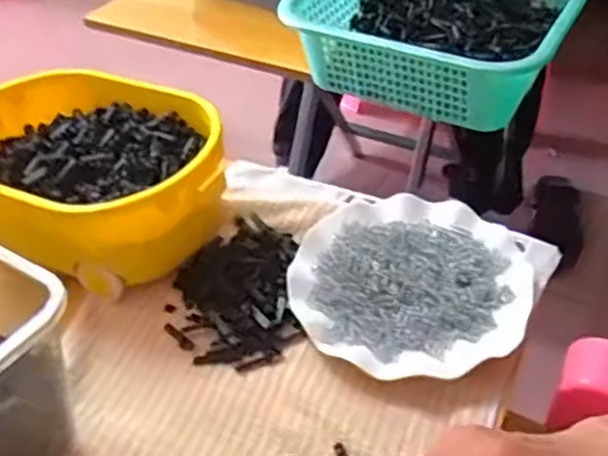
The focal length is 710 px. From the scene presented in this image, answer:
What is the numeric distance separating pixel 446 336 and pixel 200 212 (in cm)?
20.5

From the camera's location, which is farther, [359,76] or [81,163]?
[359,76]

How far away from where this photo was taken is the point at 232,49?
3.438 feet

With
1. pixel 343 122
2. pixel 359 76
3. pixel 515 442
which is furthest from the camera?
pixel 343 122

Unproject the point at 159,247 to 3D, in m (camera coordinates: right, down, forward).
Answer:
(-0.108, 0.014, 0.548)

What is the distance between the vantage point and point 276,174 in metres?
0.69

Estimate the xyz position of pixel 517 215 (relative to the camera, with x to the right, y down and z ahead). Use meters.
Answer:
(0.408, -0.025, 1.314)

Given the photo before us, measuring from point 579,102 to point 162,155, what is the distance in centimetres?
133.3

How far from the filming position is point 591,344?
1.707 ft

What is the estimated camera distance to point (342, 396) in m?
0.49

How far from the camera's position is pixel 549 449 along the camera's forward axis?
0.35 meters

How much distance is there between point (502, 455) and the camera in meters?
0.33

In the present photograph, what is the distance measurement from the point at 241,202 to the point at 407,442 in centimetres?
27.7

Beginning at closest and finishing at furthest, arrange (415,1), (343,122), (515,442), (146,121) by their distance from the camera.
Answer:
(515,442), (146,121), (415,1), (343,122)

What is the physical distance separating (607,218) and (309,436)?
105.5cm

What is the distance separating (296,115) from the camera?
1342mm

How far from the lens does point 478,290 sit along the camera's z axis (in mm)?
537

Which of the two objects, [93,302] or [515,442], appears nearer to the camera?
[515,442]

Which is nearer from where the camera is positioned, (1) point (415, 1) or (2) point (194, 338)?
(2) point (194, 338)

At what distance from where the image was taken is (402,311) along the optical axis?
0.53 meters

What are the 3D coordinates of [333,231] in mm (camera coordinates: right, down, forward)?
(26, 2, 595)

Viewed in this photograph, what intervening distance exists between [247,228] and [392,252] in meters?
0.14

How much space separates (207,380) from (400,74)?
1.212ft
